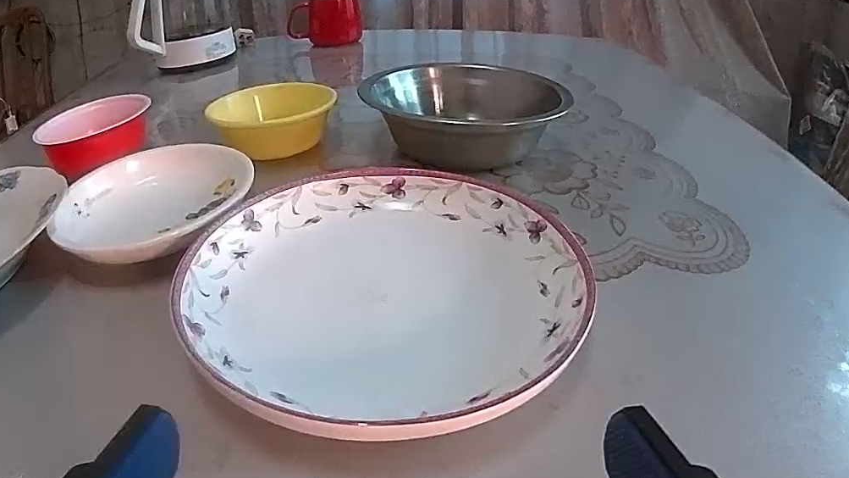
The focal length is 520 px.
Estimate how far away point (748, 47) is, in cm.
156.9
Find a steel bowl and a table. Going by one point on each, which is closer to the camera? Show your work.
Steel bowl: at (465, 125), depth: about 35.5 cm
Table: at (783, 341), depth: about 23.3 cm
Comparison: 23.3 < 35.5
Closer to the camera: table
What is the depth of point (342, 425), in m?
0.174
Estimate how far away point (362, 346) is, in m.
0.247
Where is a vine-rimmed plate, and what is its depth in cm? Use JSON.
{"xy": [383, 291], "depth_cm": 28.0}
